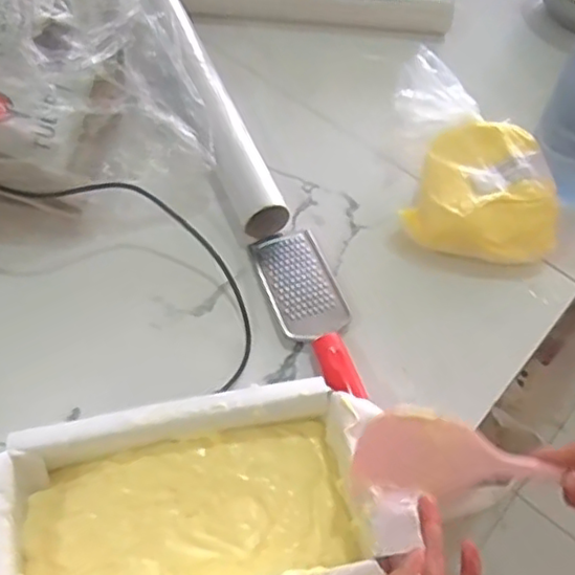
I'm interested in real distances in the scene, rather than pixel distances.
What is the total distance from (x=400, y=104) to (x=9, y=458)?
0.425 m

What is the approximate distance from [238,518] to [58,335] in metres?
0.217

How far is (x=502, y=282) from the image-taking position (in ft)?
1.854

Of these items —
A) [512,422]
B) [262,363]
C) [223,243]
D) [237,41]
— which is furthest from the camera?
[512,422]

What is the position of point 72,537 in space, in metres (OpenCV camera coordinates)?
(-0.127, 0.148, 0.401)

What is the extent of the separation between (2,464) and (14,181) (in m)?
0.257

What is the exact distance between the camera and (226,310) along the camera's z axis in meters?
0.536

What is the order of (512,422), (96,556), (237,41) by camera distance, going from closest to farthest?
(96,556) → (237,41) → (512,422)

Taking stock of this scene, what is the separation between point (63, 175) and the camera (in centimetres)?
55.3

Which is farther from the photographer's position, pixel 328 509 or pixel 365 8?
pixel 365 8

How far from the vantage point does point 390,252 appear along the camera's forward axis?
0.568 meters

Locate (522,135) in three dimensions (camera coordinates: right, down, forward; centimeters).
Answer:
(20.4, -13.2, 57.4)

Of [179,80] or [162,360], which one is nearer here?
[162,360]

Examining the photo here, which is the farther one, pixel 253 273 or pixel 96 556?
pixel 253 273

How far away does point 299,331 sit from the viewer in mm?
522

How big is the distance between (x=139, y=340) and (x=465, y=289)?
27.0cm

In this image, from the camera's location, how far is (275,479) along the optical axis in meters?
0.421

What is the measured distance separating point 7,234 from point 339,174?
0.969 ft

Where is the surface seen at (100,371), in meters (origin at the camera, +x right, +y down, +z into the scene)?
(-0.142, 0.063, 0.511)

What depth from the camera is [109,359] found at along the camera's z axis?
51.7cm

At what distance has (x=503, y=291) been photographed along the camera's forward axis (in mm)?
563

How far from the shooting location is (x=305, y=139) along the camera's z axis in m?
0.655

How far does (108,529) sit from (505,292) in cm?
36.1
